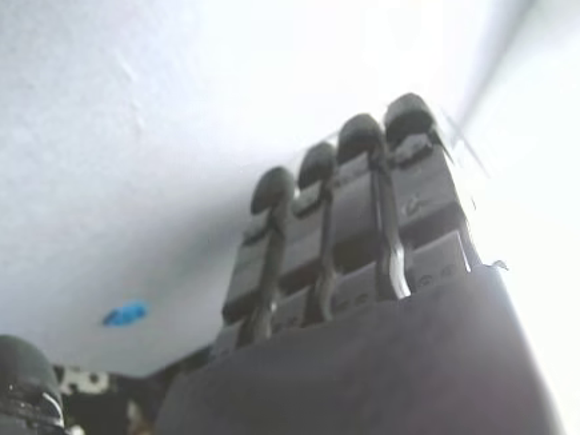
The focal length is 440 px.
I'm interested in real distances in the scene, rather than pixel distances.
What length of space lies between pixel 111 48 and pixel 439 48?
29.7 cm

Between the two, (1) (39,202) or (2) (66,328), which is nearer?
(1) (39,202)

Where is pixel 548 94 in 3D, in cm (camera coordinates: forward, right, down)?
(47.6, 26.8, -12.7)

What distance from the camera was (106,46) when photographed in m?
0.236

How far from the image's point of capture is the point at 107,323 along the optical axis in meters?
0.543

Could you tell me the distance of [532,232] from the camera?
587mm

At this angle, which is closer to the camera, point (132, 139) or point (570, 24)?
point (132, 139)

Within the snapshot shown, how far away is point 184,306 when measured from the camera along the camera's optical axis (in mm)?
640

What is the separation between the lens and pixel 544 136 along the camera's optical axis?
0.504 m

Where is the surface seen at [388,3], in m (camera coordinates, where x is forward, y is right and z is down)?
(0.330, 0.070, -0.151)

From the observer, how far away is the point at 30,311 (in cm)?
41.6

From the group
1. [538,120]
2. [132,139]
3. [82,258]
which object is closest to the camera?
[132,139]

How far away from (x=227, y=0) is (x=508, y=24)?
1.063ft

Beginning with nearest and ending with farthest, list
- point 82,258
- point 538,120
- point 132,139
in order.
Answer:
point 132,139
point 82,258
point 538,120

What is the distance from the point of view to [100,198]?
335 mm

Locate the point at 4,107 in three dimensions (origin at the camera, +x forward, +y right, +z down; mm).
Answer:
(231, -149, -57)

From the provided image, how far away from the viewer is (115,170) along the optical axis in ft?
1.043

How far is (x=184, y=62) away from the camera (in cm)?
27.2

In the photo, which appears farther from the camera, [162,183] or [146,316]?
[146,316]

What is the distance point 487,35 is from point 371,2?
188 millimetres

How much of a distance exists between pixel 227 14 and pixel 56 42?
3.69 inches

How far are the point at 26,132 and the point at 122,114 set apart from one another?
5.5 cm
